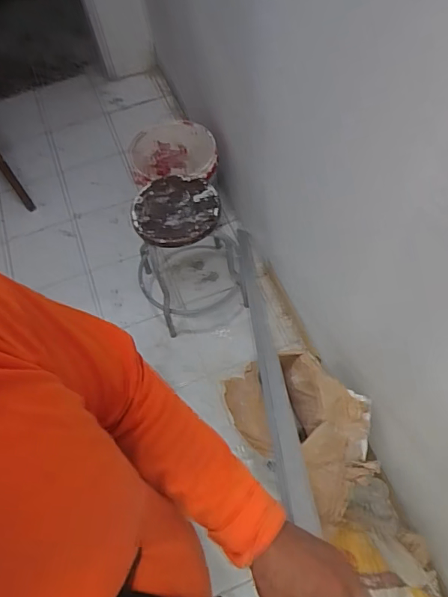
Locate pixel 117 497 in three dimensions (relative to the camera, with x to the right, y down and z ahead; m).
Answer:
(-0.069, 0.129, 0.291)

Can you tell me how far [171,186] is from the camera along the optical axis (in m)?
1.372

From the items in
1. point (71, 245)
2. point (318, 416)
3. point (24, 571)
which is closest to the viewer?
point (24, 571)

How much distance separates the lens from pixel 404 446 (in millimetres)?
1223

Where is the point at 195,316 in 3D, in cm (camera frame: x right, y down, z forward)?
(-10.8, 6.6, 166.9)

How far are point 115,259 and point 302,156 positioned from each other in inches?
33.45

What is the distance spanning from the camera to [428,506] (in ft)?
3.819

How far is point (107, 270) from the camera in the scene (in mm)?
1858

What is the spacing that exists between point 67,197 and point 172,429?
1.823m

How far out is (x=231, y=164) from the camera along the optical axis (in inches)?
67.73

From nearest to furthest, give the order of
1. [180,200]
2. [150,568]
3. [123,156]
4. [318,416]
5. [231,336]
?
[150,568] → [318,416] → [180,200] → [231,336] → [123,156]

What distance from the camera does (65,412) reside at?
0.907 ft

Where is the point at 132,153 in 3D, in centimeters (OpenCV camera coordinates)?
(-36.4, -57.6, 177.8)

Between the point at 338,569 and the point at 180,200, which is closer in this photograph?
the point at 338,569

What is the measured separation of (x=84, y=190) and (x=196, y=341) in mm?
913

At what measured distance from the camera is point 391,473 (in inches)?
48.86

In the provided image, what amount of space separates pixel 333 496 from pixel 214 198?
2.850ft

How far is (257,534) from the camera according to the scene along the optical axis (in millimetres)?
439

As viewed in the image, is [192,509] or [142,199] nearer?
[192,509]

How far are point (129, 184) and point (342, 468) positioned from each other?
144.8 centimetres

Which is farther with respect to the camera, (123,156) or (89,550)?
(123,156)

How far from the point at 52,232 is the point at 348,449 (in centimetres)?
152.0

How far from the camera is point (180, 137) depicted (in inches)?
67.45
